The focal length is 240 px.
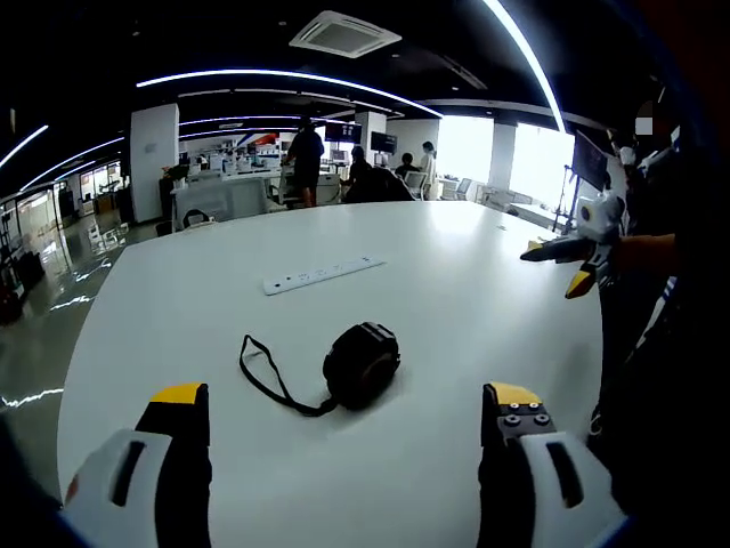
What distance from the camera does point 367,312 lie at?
1.360 ft

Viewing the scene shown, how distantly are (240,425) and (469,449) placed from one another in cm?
25.5

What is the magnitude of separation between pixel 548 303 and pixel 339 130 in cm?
366.6

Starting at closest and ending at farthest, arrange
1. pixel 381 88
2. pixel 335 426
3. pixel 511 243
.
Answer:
pixel 335 426
pixel 511 243
pixel 381 88

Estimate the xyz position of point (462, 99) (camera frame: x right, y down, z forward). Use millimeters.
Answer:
(2359, -3908, 3865)

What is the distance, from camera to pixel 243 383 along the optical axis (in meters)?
0.260

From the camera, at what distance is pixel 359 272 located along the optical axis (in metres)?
0.544

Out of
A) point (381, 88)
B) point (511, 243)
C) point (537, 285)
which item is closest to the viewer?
point (537, 285)

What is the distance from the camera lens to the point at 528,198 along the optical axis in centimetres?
392.8

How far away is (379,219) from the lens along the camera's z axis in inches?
37.95

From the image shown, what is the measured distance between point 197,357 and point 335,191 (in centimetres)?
324.1

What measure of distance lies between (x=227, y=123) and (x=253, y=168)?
7.848ft

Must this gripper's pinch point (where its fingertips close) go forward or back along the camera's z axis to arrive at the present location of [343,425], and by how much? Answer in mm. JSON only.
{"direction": "forward", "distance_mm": 111}

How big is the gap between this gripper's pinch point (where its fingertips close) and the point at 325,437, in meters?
0.150

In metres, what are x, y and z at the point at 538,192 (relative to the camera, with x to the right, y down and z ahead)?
(3.853, -1.774, 3.746)

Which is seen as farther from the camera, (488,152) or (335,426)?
(488,152)

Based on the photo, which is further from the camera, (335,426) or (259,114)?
(259,114)

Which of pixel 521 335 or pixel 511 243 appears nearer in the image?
pixel 521 335

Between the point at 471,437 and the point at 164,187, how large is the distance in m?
4.800

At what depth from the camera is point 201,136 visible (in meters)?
4.643

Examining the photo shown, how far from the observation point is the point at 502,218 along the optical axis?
4.568ft

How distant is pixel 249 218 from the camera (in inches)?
35.76

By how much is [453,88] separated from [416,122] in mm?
2094

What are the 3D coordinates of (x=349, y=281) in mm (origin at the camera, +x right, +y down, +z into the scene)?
(-13, 10, 504)

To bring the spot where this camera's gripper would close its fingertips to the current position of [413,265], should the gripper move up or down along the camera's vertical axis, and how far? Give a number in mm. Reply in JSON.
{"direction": "up", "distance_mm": 87}

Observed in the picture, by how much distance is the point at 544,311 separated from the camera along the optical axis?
0.435 metres

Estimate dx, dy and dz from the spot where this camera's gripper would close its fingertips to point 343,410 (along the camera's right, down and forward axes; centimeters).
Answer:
(-1.7, 9.4, 12.9)
